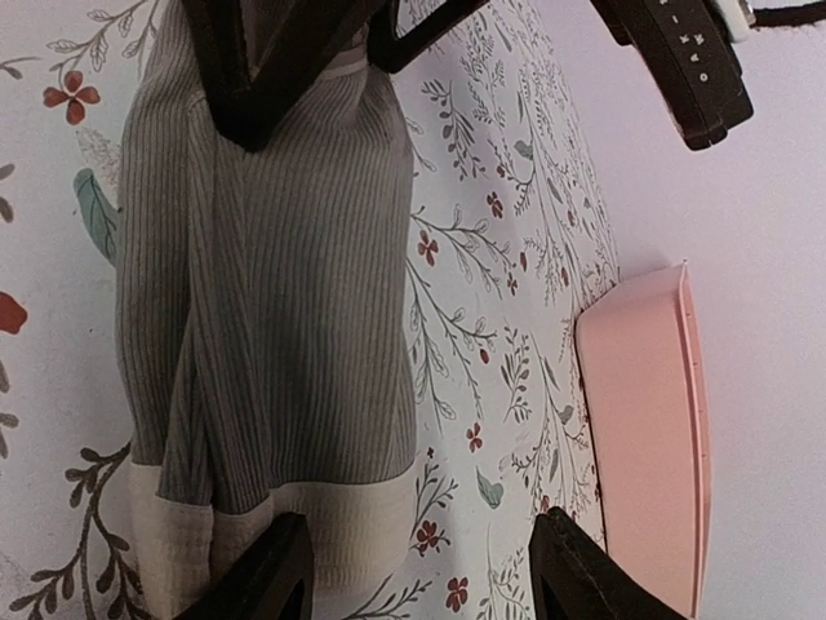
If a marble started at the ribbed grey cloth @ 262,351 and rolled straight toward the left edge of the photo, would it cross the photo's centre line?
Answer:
no
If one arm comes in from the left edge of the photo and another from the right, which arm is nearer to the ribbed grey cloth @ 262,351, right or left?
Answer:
left
